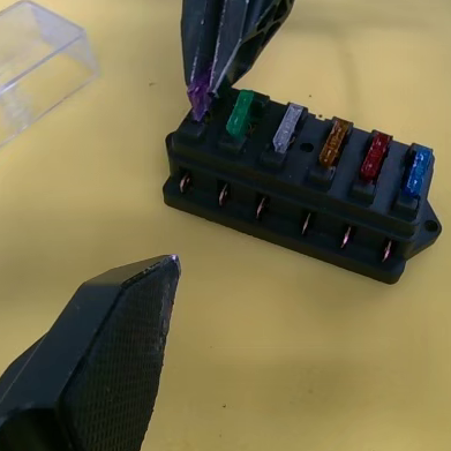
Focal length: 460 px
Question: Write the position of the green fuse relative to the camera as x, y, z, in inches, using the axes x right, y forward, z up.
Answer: (-0.7, 6.3, 1.5)

